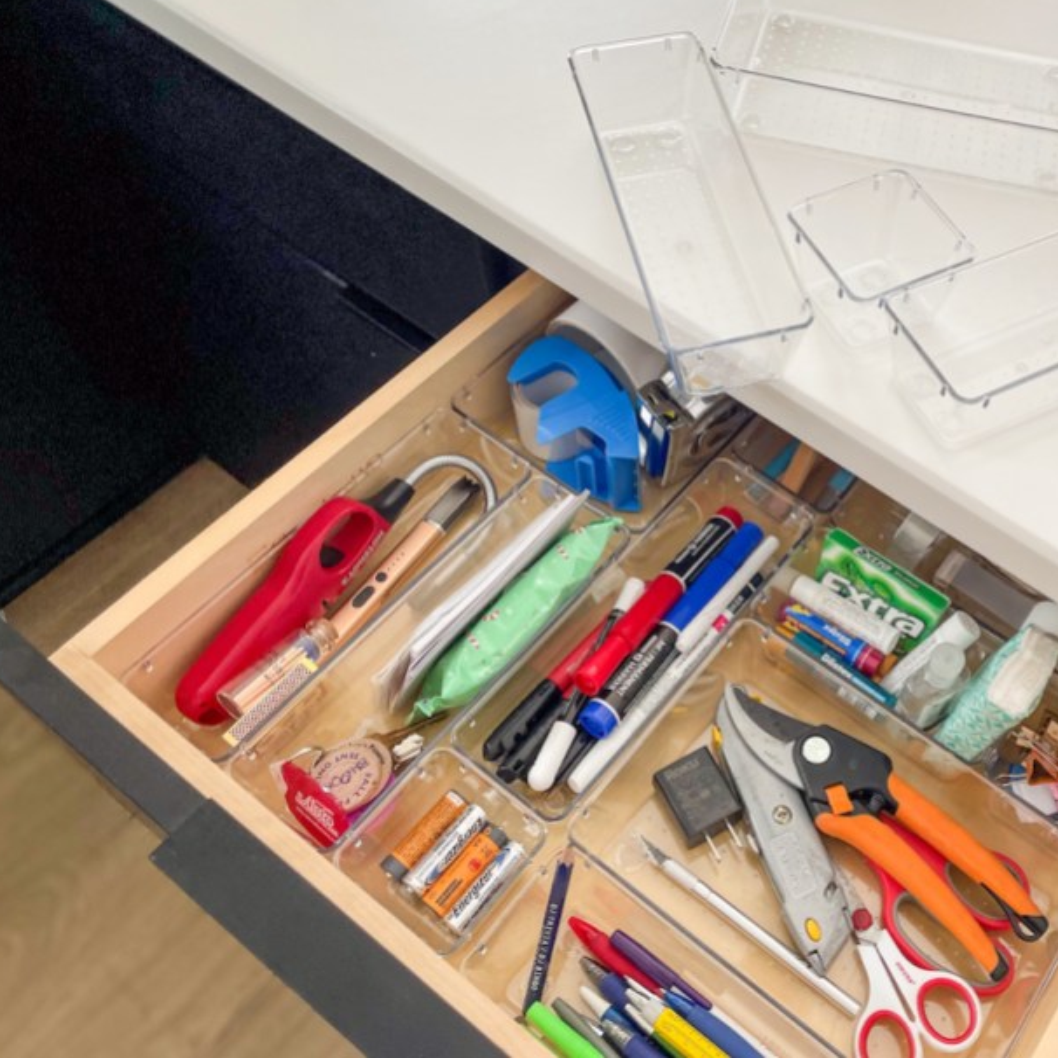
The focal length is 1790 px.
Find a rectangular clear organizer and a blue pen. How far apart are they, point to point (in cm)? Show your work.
Rectangular clear organizer: at (365, 482), depth ≈ 98.0 cm
Blue pen: at (666, 636), depth ≈ 95.8 cm
Difference across the image ≈ 18.5 cm
Depth difference = 98.0 − 95.8 = 2.2 cm
Straight-line distance = √(difference across the image² + depth difference²) = √(18.5² + 2.2²) = 18.6 cm
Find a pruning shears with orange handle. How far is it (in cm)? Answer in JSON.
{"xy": [861, 810], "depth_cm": 91.3}
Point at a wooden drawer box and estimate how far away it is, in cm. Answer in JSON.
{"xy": [346, 912], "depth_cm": 82.3}
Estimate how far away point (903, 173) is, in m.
0.88
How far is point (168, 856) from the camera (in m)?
0.78
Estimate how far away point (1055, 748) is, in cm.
95.6
